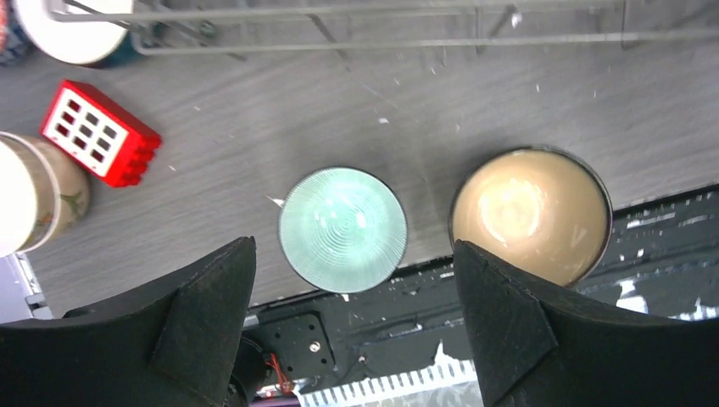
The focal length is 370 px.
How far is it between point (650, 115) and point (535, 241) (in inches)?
6.08

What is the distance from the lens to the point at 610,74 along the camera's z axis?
322 mm

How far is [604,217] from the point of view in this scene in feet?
0.89

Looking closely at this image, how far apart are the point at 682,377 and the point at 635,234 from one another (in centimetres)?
36.1

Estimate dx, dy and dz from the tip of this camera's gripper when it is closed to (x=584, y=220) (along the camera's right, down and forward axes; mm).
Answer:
(177, -6, 133)

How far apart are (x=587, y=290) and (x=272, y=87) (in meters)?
0.36

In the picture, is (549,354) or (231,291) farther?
(231,291)

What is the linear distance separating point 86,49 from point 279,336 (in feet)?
1.06

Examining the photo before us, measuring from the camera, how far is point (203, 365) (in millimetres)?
100

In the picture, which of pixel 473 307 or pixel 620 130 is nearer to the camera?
pixel 473 307

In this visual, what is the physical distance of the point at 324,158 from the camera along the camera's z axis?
366 mm

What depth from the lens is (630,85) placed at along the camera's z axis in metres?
0.32

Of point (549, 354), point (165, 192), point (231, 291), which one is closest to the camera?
point (549, 354)

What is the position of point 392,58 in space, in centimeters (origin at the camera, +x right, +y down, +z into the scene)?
(3.2, -13.9, 34.3)

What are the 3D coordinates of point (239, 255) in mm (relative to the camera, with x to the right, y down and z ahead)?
(-43, 18, 130)

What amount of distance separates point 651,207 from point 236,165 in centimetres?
40.2

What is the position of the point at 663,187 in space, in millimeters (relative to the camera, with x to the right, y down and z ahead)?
(278, -17, 331)

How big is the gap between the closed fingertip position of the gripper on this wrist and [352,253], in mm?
180

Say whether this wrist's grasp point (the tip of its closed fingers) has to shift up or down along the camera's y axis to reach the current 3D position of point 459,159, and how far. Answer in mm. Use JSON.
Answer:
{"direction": "up", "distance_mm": 62}

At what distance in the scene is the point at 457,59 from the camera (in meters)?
0.34

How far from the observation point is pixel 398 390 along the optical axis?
393 millimetres

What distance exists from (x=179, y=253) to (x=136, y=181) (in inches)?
3.47

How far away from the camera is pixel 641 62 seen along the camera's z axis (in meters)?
0.32

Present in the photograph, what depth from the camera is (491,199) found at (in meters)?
0.33

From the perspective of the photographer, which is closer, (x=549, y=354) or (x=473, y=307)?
(x=549, y=354)

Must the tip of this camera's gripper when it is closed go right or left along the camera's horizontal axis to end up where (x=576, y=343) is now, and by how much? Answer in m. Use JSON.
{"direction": "right", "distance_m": 0.041}

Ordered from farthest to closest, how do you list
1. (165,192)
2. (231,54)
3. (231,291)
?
(165,192)
(231,54)
(231,291)
